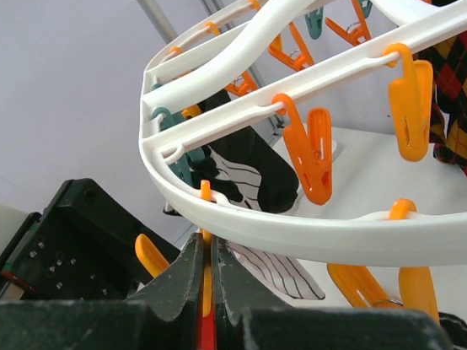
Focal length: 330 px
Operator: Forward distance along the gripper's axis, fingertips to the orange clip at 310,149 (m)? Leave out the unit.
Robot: 0.06
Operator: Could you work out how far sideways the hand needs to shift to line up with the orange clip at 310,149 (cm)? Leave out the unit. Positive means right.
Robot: 6
